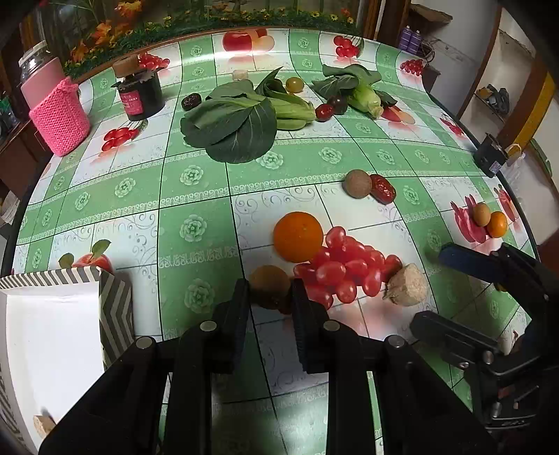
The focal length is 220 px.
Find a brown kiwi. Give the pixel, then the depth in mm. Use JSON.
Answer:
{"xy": [269, 286], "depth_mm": 111}

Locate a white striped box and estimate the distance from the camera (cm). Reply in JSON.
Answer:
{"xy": [115, 308], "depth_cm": 9.4}

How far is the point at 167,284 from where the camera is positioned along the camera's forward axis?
127mm

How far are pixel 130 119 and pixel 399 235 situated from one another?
34.2cm

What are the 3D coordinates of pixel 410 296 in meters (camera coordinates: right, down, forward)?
(0.092, 0.043, 0.113)

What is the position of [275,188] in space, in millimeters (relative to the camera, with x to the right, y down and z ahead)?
(5, -32, 167)

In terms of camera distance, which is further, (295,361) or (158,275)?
(158,275)

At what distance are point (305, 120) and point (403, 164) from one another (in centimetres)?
11.7

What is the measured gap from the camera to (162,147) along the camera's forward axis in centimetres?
19.1

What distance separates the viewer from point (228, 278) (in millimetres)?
131

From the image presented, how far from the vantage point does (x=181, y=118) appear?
212 mm

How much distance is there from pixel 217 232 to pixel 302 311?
83 mm

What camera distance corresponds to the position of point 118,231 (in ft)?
0.47

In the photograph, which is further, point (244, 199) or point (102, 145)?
point (102, 145)

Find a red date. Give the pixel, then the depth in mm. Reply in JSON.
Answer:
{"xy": [383, 188], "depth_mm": 155}

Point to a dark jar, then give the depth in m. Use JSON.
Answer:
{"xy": [139, 95], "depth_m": 0.191}

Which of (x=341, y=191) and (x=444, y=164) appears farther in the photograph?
(x=444, y=164)

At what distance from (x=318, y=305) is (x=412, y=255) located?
0.341ft

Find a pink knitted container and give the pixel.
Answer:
(59,115)

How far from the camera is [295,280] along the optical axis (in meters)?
0.12

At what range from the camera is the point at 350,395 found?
1.74 inches

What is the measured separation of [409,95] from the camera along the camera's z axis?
1.045 ft
